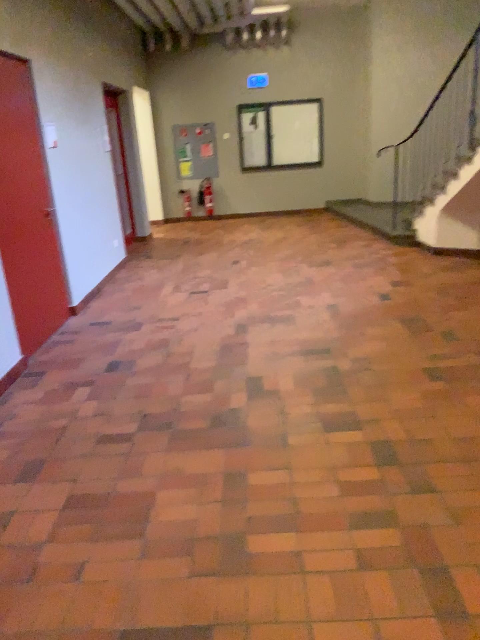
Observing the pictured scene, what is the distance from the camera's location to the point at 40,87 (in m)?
4.71

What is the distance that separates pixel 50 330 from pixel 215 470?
2.46m

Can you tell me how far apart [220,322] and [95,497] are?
2.31 meters

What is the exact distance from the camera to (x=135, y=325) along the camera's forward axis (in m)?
4.57

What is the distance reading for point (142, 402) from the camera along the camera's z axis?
3219 millimetres

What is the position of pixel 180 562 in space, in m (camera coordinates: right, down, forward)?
(-0.22, 0.93, 1.97)

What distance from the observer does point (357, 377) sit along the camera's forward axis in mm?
3357

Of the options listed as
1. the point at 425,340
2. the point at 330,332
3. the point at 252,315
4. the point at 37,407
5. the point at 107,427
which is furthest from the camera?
the point at 252,315

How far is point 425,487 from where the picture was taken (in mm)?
2297

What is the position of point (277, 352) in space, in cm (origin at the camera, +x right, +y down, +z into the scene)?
(28, 28, 381)

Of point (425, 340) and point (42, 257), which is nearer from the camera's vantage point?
point (425, 340)

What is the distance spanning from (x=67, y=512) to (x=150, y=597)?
633 mm

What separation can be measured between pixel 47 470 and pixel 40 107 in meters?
3.46

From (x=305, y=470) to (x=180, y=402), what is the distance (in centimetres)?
100

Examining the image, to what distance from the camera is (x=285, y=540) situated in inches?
80.5

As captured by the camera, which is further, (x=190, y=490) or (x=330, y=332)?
(x=330, y=332)

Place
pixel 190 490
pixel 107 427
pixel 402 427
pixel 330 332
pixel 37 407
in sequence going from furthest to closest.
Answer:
pixel 330 332, pixel 37 407, pixel 107 427, pixel 402 427, pixel 190 490

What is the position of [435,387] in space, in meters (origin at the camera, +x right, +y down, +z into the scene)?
(1.17, 0.45, 3.17)

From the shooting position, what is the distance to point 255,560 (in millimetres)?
1960

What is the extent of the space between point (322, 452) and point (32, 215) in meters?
3.01

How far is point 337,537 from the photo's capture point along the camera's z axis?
6.70 ft

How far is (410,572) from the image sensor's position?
1863 millimetres

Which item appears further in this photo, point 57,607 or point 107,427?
point 107,427
